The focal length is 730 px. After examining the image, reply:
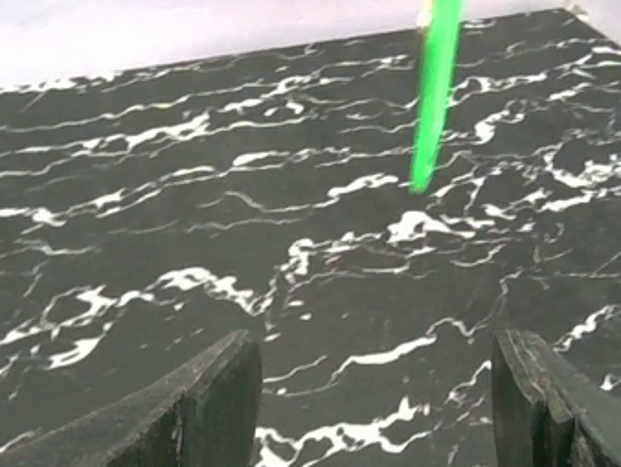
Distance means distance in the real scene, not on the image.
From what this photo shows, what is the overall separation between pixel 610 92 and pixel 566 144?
0.111 m

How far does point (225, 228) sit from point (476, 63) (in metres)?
0.318

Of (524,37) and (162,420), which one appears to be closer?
(162,420)

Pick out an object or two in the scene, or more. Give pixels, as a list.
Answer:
- bright green key (432,78)

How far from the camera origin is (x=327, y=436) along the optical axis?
35.4cm

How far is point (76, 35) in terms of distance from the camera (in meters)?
0.608

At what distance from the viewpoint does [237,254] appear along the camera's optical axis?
0.451 m

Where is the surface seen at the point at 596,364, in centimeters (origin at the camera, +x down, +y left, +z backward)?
(7.4, -16.2, -38.9)

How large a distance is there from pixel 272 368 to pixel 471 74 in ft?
1.216

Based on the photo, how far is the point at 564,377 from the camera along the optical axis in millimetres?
106

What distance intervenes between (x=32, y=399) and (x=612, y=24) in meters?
0.652

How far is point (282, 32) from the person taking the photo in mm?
667

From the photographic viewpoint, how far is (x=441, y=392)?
375 mm

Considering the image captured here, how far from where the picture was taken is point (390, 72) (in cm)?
63.5

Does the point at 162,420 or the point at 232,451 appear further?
the point at 232,451

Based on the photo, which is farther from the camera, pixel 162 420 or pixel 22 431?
pixel 22 431

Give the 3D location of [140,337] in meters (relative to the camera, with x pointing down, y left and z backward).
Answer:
(0.056, 0.089, -0.400)

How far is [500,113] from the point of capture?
1.947ft
